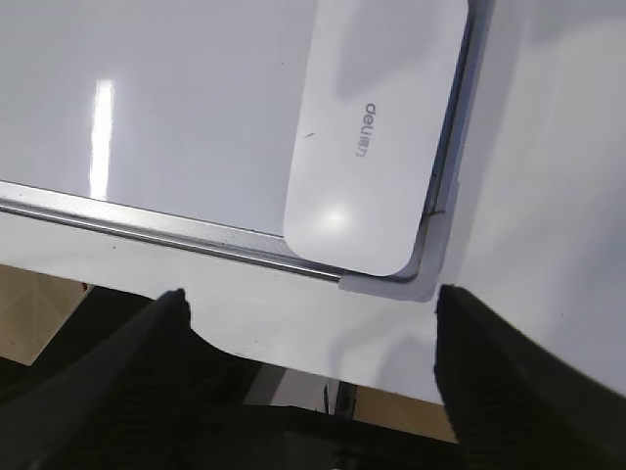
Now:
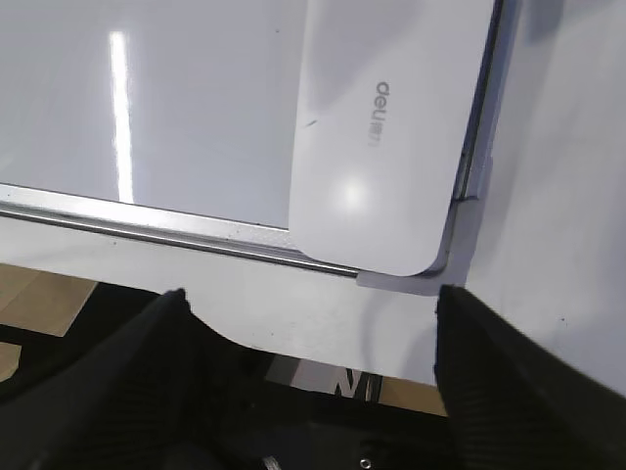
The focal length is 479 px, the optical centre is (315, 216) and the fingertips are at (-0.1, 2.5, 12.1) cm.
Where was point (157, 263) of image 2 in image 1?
[157, 267]
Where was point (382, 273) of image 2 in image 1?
[364, 274]
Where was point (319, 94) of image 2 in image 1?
[319, 109]
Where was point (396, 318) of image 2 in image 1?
[376, 325]
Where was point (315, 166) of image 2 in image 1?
[310, 171]
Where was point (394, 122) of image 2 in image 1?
[380, 138]
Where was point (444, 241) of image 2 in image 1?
[417, 248]
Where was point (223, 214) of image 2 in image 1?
[220, 220]
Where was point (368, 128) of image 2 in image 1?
[357, 142]
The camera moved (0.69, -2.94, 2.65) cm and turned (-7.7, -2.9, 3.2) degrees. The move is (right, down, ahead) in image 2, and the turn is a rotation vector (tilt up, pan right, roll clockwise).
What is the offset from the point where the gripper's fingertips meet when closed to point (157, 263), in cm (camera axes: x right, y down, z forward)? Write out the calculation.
Match in image 1: (157, 267)
Lens distortion: small
Without the rotation = (157, 267) rotated by (7.7, 2.9, -3.2) degrees = (186, 210)
Shift in y = 210 - 263 = -53 px
Pixels from centre = 210 - 216 = -6 px
Depth = (focal length × move down - pixels from centre × move ahead) / shift = (479 × (-2.94) - (-6) × 2.65) / (-53) = (-1408.26 - (-15.9)) / (-53) = -1392.36 / (-53) = 26.3 cm
Right of the camera = (x - centre x) × depth / focal length = (157 - 315) × 26.3 / 479 = -8.7 cm
Down from the camera = (y - centre y) × depth / focal length = (263 - 216) × 26.3 / 479 = 2.6 cm
Offset = (right, down, depth) - fingertips = (-8.7, 2.6, 26.3) - (-0.1, 2.5, 12.1) = (-8.6, 0.1, 14.2) cm
If I closed now, would that point be between the fingertips? no
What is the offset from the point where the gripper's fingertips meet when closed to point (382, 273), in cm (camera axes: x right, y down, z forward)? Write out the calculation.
Match in image 1: (364, 274)
Lens distortion: small
Without the rotation = (364, 274) rotated by (7.7, 2.9, -3.2) degrees = (390, 206)
Shift in y = 206 - 273 = -67 px
Pixels from centre = 206 - 216 = -10 px
Depth = (focal length × move down - pixels from centre × move ahead) / shift = (479 × (-2.94) - (-10) × 2.65) / (-67) = (-1408.26 - (-26.5)) / (-67) = -1381.76 / (-67) = 20.6 cm
Right of the camera = (x - centre x) × depth / focal length = (382 - 315) × 20.6 / 479 = 2.9 cm
Down from the camera = (y - centre y) × depth / focal length = (273 - 216) × 20.6 / 479 = 2.5 cm
Offset = (right, down, depth) - fingertips = (2.9, 2.5, 20.6) - (-0.1, 2.5, 12.1) = (3.0, 0.0, 8.5) cm
If I closed now, would that point be between the fingertips? no
